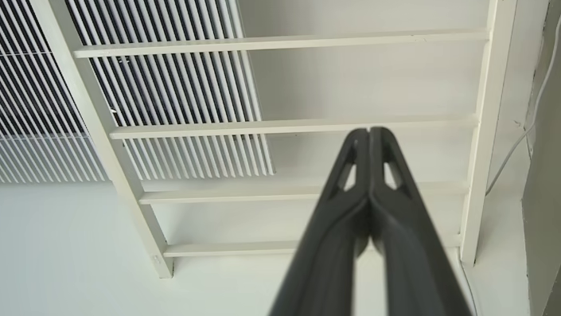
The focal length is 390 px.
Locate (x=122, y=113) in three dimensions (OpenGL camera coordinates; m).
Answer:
(-0.377, 0.112, -1.023)

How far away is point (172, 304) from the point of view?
1.20 meters

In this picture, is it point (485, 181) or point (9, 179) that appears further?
point (9, 179)

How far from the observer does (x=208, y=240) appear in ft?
3.88

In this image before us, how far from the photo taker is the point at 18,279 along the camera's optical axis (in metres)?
1.32

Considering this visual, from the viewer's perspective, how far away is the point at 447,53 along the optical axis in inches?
36.00

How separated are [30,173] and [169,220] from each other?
1.621ft

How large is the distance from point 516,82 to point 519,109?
7.6 cm

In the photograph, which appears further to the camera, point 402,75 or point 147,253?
point 147,253

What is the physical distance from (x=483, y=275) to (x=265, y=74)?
793 mm

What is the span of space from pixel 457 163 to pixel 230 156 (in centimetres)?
63.9

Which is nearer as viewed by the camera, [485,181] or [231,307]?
[485,181]

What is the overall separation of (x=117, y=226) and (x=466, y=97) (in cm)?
107.9

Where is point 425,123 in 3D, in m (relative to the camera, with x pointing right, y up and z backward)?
(0.300, 0.068, -0.777)

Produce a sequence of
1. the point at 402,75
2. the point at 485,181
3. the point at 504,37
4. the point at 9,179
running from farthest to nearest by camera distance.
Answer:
the point at 9,179 → the point at 402,75 → the point at 485,181 → the point at 504,37

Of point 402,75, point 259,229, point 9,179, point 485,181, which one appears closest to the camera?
point 485,181

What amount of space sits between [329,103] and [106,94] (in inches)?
21.37

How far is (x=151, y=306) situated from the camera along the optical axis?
1213 mm

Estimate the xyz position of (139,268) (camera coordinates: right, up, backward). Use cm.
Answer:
(-39.1, -31.0, -124.6)

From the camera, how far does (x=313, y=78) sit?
103.3cm

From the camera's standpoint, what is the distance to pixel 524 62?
2.898 ft

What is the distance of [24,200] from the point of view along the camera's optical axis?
53.99 inches

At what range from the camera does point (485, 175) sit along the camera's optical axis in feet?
2.73
